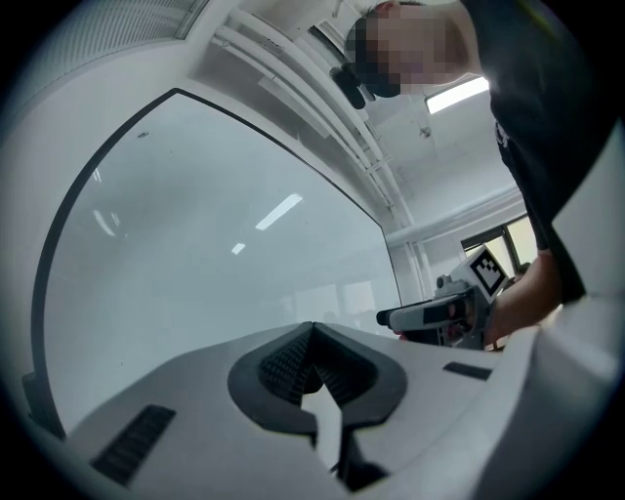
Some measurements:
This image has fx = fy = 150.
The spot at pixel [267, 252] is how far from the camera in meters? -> 0.25 m
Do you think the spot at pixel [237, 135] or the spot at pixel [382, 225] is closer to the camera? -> the spot at pixel [237, 135]
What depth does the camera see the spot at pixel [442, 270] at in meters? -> 1.88 m
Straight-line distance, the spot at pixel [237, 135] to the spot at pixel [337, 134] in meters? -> 1.50 m
